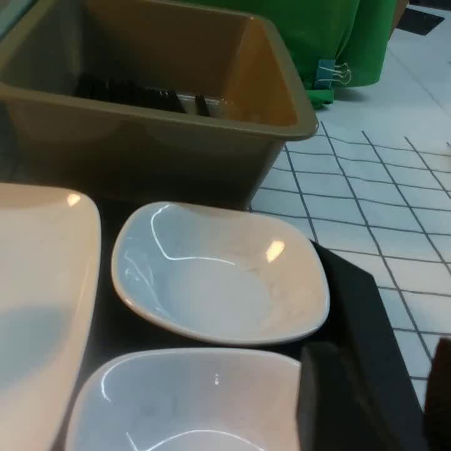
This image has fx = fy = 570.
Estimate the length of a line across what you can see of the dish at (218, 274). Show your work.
Physical size: about 12.6 cm
Opposite edges: (111, 261), (328, 291)
Size in pixels = sqrt((328 - 111)^2 + (291 - 261)^2) = 219 px
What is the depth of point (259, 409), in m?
0.276
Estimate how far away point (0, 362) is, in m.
0.288
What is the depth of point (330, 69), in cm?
62.8
